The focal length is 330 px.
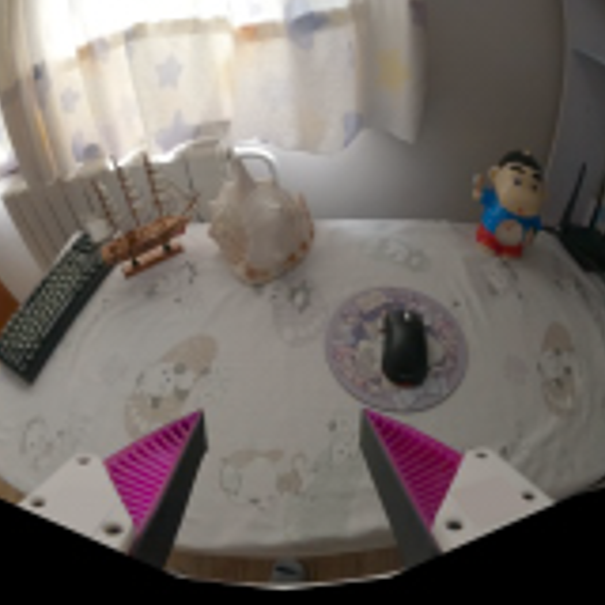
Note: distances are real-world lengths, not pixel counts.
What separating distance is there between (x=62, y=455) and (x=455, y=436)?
56.0 centimetres

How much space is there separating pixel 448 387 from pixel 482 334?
12.4 centimetres

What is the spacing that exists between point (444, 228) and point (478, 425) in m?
0.436

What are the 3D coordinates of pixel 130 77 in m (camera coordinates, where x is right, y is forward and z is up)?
(-0.385, 0.542, 0.510)

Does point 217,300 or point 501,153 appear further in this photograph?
point 501,153

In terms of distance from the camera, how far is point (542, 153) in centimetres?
72.6

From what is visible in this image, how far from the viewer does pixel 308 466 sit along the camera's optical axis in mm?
374

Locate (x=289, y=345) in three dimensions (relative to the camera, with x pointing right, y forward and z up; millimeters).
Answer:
(-19, 488, -64)

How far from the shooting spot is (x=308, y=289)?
0.562 meters

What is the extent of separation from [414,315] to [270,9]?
2.113 feet

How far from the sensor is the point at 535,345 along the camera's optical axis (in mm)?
469

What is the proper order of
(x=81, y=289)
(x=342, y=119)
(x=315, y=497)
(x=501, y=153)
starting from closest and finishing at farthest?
(x=315, y=497), (x=81, y=289), (x=342, y=119), (x=501, y=153)

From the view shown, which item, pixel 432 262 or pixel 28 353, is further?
pixel 432 262

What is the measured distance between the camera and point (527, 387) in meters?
0.422

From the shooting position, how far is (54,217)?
2.713 feet

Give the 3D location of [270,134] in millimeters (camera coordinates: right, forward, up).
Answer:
(-70, 687, 385)

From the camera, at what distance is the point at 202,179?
77.6 cm

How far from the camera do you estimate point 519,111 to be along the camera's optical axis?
2.112 feet

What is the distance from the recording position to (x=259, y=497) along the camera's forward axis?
13.72 inches

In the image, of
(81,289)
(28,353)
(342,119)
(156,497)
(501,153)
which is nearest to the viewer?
(156,497)

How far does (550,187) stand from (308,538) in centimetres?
109.0

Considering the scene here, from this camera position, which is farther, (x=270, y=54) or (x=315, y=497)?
(x=270, y=54)

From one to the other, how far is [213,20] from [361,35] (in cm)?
33.6
